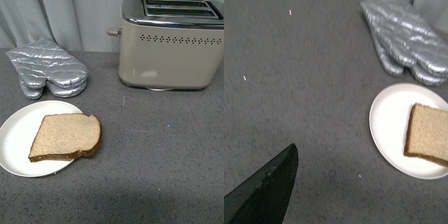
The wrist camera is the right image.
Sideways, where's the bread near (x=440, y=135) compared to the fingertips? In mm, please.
right 141 mm
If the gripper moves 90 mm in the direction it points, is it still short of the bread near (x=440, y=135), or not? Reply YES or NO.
YES
